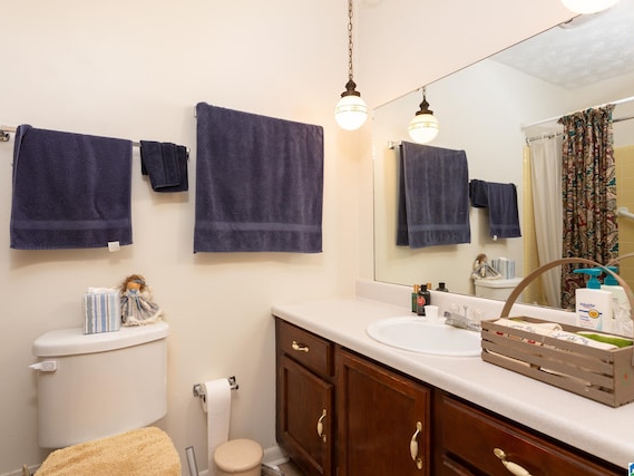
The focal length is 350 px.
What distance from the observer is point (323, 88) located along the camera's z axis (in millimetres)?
1946

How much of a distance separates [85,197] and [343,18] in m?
1.65

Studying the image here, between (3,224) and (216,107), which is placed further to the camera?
(216,107)

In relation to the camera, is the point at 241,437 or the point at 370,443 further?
the point at 241,437

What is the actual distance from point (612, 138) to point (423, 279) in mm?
874

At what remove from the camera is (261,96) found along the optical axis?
1751 mm

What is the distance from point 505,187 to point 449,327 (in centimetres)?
58

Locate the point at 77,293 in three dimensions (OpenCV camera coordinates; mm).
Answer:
(-931, 216, 1349)

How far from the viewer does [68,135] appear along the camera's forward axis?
4.21 feet

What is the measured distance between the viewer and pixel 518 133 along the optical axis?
1341 mm

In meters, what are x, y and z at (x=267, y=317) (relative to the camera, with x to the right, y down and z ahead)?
(-0.25, 0.40, 1.78)

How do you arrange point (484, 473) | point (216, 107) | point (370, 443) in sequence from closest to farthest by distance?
point (484, 473) < point (370, 443) < point (216, 107)

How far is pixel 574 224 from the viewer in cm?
121

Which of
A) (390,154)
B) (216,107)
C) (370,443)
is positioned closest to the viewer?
(370,443)

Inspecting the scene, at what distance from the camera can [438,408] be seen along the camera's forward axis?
3.10ft

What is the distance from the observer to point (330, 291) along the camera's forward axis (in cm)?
198

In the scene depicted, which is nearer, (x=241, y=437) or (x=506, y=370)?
(x=506, y=370)

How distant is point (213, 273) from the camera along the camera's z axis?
1.63 metres

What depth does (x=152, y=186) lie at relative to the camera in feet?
4.80

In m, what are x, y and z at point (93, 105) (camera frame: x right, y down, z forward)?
(-0.88, -0.52, 1.37)

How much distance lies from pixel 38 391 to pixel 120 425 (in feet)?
0.98

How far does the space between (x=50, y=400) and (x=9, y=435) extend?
294 mm

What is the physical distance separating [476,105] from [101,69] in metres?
1.53
